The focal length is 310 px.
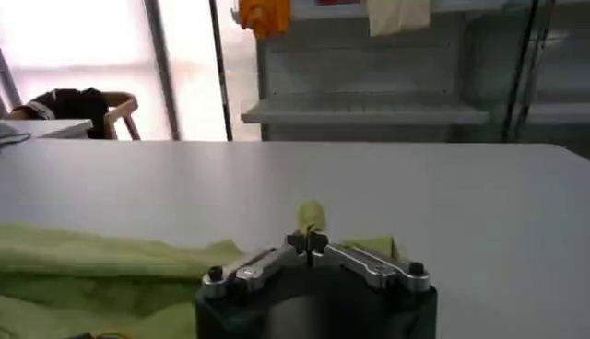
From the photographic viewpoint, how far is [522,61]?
2.901 ft

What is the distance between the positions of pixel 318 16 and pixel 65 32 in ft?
5.816

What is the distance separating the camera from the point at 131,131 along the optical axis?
5.409 feet

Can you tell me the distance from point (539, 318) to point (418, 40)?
134.6 centimetres

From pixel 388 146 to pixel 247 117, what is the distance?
760 millimetres

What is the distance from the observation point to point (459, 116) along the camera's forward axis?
1.071 meters

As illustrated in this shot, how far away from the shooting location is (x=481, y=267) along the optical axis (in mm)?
275

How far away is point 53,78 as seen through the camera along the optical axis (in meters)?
2.034

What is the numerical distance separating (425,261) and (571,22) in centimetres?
151.2

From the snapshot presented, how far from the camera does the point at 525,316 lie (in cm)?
22.6

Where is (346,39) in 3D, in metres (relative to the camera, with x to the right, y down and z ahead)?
(0.214, -0.612, 1.368)

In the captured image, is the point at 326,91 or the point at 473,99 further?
the point at 326,91

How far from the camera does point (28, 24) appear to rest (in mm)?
1913

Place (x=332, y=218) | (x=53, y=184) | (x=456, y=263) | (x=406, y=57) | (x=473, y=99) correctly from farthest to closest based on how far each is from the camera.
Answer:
(x=406, y=57)
(x=473, y=99)
(x=53, y=184)
(x=332, y=218)
(x=456, y=263)

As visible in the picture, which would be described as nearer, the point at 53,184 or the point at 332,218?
the point at 332,218

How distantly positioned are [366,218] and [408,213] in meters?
0.053

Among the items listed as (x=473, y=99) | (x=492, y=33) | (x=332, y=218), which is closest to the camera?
(x=332, y=218)

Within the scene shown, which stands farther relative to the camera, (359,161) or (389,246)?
(359,161)

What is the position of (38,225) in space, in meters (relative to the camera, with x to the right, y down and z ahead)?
(-0.327, 0.063, 0.380)

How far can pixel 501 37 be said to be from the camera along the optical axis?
992mm

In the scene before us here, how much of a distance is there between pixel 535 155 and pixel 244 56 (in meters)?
1.471

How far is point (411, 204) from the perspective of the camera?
38.4 cm

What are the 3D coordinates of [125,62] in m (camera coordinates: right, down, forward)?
(-1.081, -0.708, 1.894)
